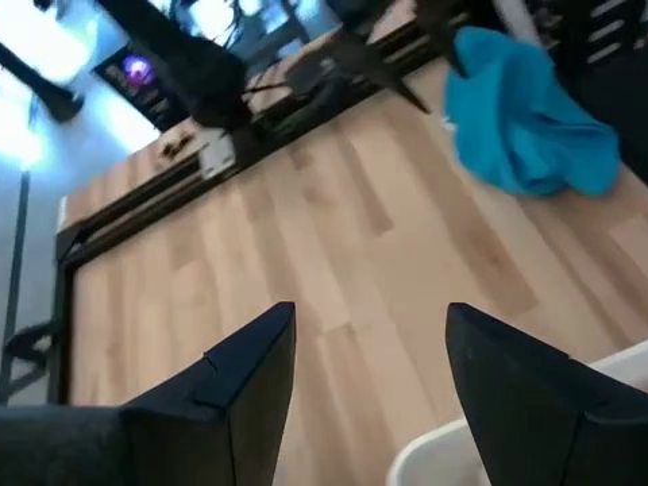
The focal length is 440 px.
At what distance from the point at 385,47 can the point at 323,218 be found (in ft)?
0.868

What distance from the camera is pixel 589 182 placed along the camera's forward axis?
0.396 m

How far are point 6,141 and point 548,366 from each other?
3.630 m

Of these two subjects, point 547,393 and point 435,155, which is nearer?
point 547,393

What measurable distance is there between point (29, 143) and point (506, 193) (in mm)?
3142

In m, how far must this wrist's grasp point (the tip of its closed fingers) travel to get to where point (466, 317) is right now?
0.024

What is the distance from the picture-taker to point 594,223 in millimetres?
403

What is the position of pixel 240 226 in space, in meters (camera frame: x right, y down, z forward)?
(-0.112, -0.023, 0.598)

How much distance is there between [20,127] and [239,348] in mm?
3541

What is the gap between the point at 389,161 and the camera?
1.777ft

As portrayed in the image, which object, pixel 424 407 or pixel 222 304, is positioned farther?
pixel 222 304

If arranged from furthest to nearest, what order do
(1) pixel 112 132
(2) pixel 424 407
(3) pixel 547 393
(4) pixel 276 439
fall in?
(1) pixel 112 132 > (2) pixel 424 407 > (4) pixel 276 439 > (3) pixel 547 393

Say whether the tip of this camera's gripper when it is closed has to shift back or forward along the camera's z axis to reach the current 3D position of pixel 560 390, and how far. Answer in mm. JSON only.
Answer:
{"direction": "back", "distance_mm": 47}

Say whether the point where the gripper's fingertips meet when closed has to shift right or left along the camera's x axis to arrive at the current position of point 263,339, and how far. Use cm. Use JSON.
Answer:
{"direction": "left", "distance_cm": 2.4}

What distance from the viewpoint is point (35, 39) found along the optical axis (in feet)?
10.152

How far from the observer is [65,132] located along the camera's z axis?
2629 mm

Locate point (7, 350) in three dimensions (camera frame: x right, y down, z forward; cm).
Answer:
(-45.1, 15.3, 62.7)

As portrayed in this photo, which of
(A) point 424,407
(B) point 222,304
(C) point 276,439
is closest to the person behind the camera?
(C) point 276,439

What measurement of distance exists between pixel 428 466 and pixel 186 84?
49.6cm

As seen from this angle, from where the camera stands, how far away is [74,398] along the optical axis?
0.583 meters

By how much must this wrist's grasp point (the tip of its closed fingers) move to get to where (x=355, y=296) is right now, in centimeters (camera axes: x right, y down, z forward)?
(2.2, 3.8, 36.8)

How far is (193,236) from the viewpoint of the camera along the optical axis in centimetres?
62.8

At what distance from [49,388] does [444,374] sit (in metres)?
0.524

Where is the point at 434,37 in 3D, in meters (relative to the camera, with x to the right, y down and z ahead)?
(0.087, -0.163, 0.343)

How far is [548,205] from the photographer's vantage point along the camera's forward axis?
430mm

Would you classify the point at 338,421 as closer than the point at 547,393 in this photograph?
No

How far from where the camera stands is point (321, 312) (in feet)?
1.597
